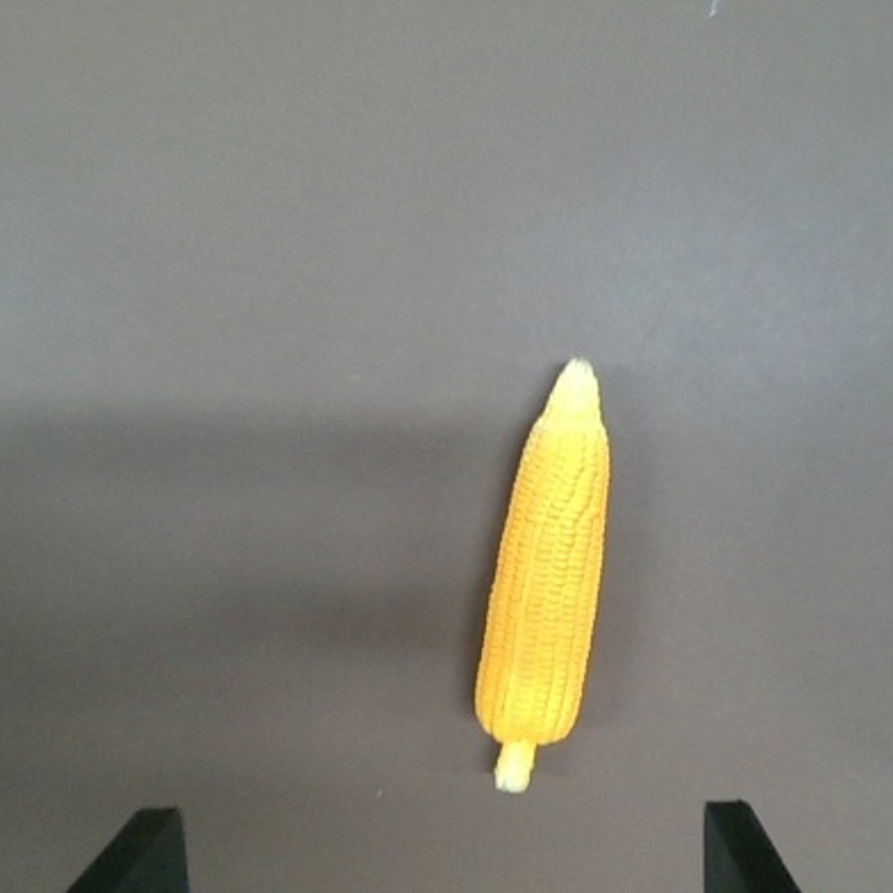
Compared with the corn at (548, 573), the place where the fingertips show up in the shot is lower.
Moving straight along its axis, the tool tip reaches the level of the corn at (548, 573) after 22.0 centimetres.
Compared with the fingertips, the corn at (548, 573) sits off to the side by 3.2 centimetres right.
